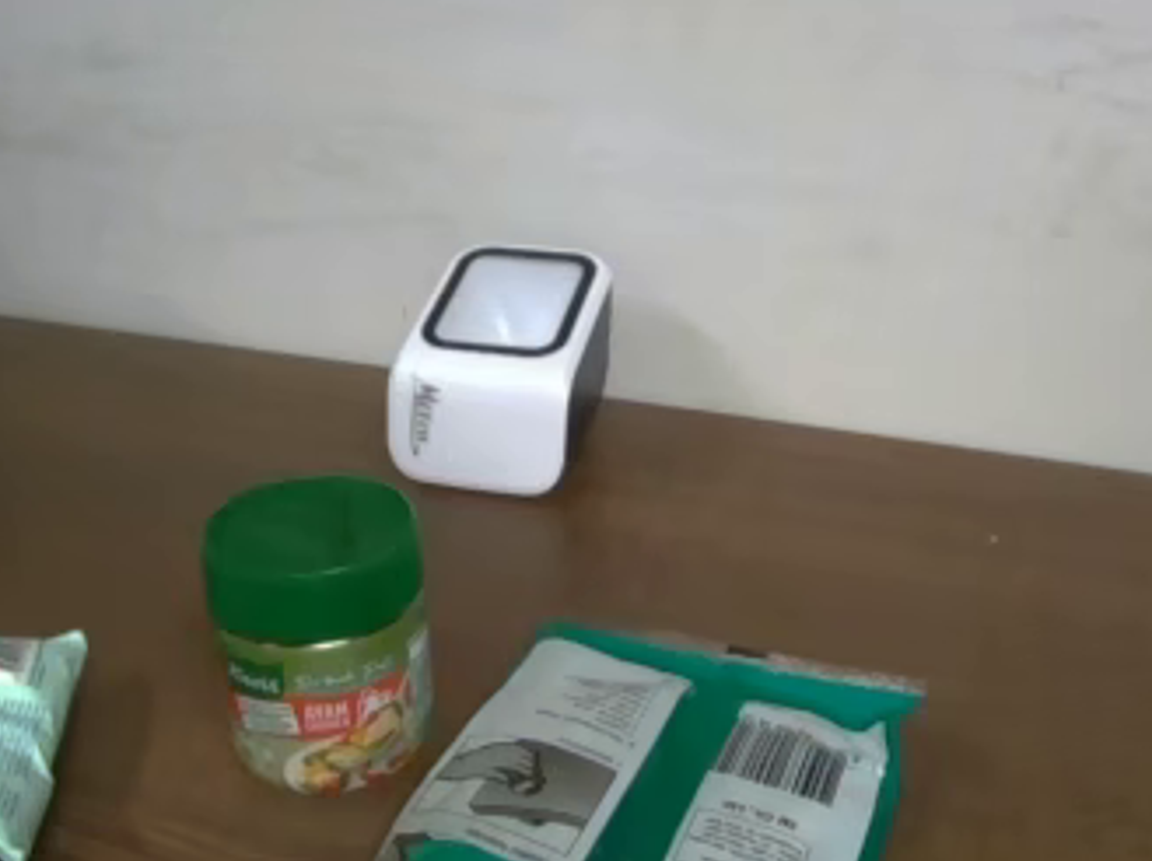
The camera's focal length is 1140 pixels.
What would you say the width of the jar is, in centimeters? Use a full sentence.
Answer:
Measured across, the jar comes to 6.1 centimetres.
Okay, and how long is the jar, in centimeters? Use a full sentence.
Answer:
Lengthwise, the jar comes in at around 9.8 centimetres.
